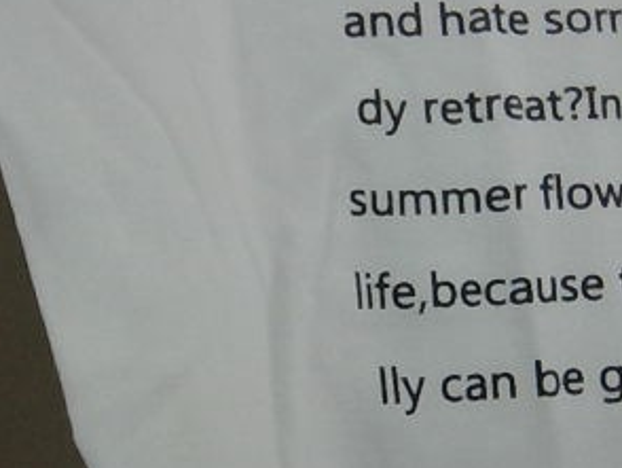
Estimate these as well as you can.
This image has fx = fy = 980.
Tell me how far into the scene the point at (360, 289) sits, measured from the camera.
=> 23.5 cm
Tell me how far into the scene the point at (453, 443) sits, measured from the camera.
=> 23.5 cm
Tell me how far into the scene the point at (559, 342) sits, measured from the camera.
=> 24.5 cm
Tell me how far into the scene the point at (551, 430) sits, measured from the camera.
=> 24.1 cm
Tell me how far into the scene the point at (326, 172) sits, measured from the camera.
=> 23.7 cm
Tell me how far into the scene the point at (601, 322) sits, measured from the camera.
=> 24.8 cm
